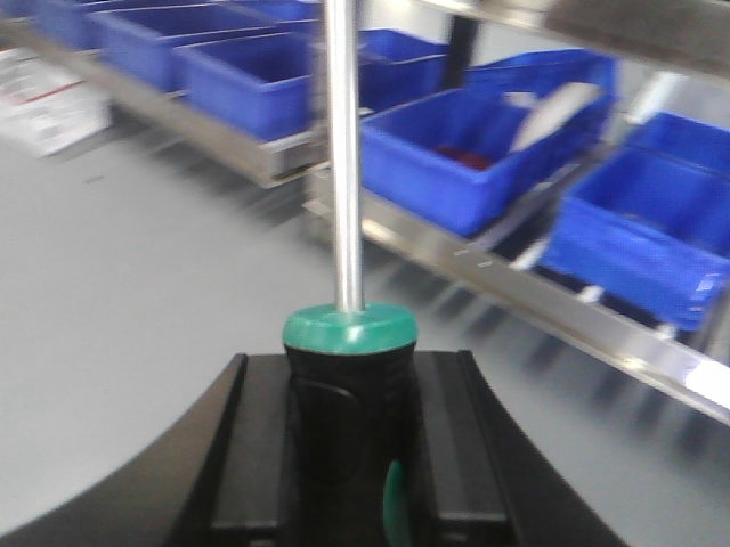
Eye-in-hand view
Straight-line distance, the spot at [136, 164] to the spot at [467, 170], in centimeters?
About 137.3 centimeters apart.
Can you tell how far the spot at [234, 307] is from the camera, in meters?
Depth: 1.523 meters.
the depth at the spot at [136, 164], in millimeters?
2052 millimeters or so.
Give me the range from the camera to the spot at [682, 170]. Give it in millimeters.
That's 1331 millimeters.
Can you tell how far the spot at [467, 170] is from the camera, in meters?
1.137 meters from the camera.
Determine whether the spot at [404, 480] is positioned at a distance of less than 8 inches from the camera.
yes
